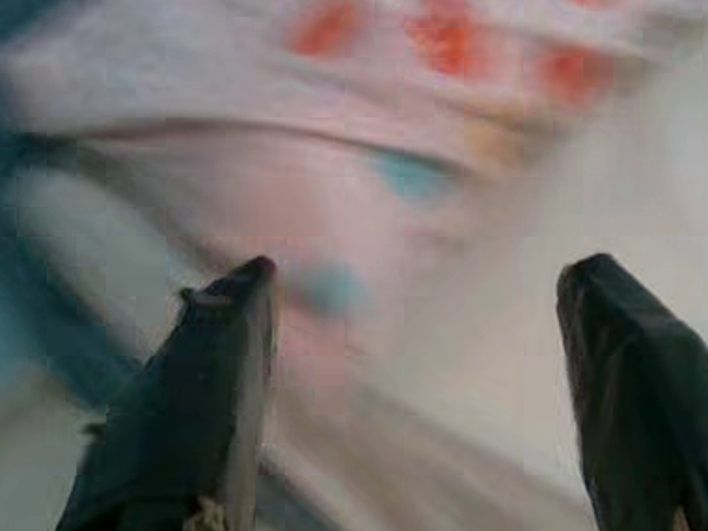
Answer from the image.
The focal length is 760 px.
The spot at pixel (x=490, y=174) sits 45.8 cm from the camera.
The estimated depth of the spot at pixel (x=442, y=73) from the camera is 43.9 cm.
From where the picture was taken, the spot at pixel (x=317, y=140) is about 42.7 cm away.
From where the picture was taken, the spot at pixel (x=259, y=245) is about 43.9 cm away.
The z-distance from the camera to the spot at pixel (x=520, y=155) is 48.6 cm.
